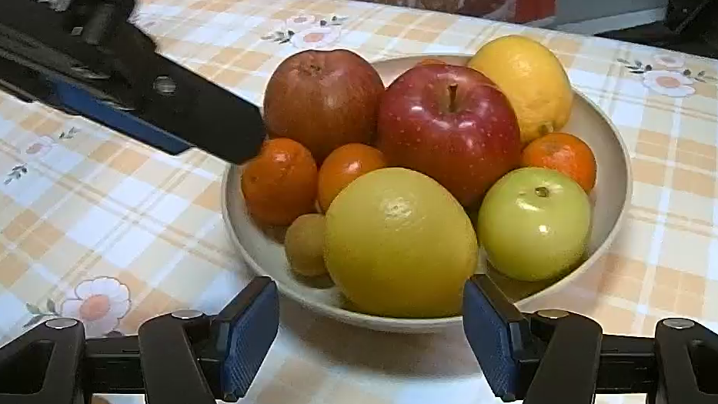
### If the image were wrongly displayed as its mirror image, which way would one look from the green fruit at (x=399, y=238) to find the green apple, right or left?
left

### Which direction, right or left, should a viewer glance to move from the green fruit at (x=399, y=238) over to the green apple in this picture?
right

